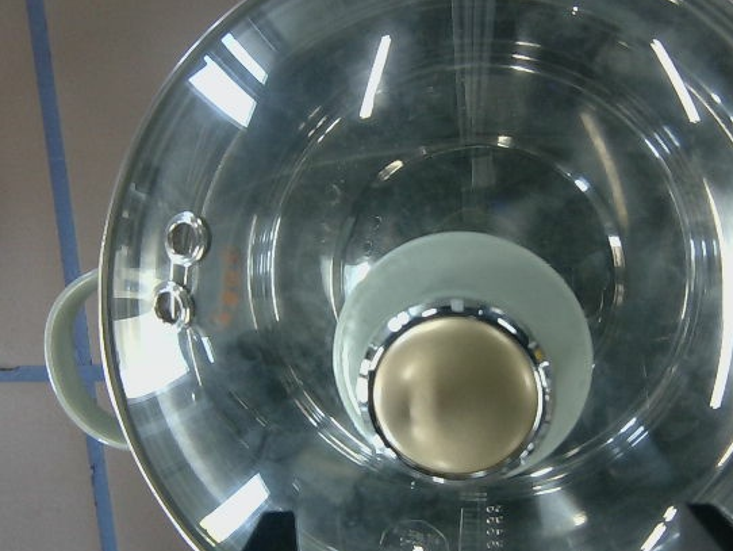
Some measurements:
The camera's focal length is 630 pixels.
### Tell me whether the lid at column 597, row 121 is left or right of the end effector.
right

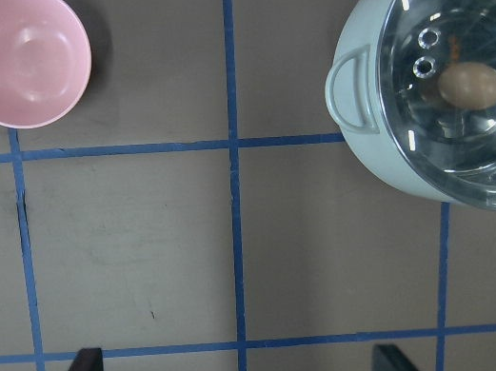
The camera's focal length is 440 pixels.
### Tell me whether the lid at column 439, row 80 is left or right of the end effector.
right

